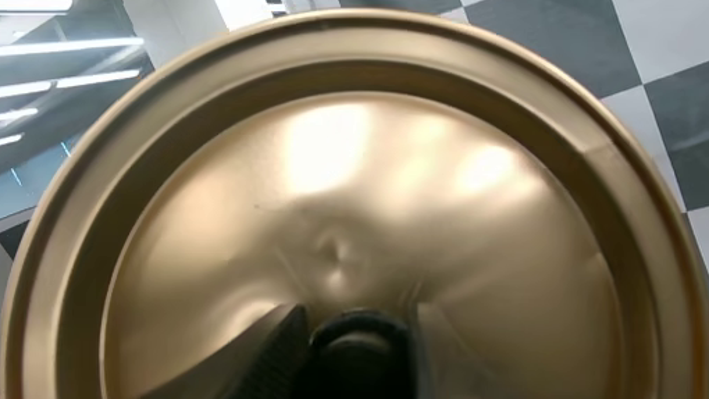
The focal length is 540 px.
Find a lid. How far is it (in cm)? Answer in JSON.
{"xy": [334, 161], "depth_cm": 14.9}
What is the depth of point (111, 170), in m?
0.14
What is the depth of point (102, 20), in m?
4.48
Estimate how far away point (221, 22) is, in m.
4.24
